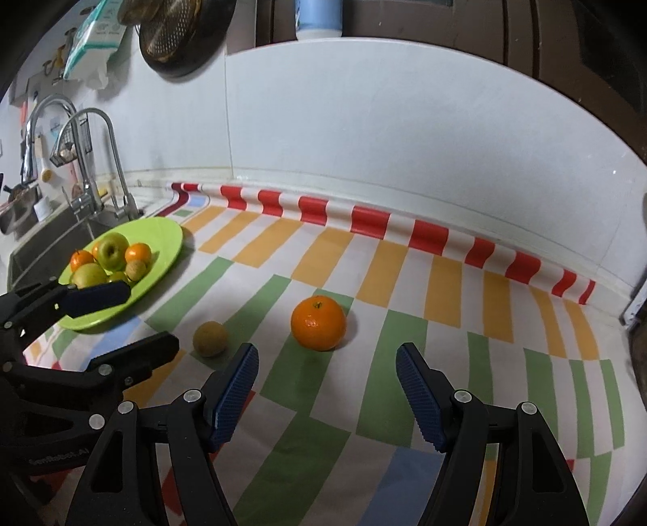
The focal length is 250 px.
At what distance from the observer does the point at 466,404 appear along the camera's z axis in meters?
0.067

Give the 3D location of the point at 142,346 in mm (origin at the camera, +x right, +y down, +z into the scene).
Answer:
(-89, 33, 93)

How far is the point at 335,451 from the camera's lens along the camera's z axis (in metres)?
0.127

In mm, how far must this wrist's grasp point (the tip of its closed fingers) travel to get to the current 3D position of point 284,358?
63

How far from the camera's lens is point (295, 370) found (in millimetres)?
171

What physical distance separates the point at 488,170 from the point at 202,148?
41.9cm

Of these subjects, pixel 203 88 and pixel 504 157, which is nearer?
pixel 504 157

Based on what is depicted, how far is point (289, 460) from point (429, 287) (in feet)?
0.665

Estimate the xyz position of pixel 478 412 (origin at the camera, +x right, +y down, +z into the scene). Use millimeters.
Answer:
(49, 43, 61)

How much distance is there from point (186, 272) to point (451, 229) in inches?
11.96

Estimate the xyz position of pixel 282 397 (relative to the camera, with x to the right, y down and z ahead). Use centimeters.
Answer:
(-3.0, 8.1, 15.4)

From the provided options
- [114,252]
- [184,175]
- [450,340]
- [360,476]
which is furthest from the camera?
[184,175]

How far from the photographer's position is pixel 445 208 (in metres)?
0.266

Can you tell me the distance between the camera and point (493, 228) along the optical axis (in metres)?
0.252

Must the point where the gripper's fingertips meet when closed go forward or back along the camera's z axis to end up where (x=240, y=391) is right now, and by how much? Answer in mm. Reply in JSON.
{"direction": "back", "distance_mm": 42}

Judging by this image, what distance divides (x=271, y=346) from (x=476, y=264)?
0.825ft

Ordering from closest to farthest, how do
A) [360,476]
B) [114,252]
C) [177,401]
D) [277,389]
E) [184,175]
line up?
[177,401], [360,476], [277,389], [114,252], [184,175]

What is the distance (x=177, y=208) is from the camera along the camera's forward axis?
14.77 inches

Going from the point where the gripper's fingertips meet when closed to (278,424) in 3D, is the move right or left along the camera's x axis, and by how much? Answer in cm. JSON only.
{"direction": "left", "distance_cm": 3.2}

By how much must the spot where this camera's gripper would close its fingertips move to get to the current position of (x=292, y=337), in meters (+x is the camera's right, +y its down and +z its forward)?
(-0.028, 0.010, 0.063)

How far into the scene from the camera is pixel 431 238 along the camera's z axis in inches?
10.73

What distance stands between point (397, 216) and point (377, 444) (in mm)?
232

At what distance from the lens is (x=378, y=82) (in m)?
0.204

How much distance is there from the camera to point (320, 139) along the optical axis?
27.4 cm

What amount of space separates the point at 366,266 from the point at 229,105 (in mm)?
297

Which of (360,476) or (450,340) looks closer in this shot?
(360,476)

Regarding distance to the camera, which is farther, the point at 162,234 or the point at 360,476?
the point at 162,234
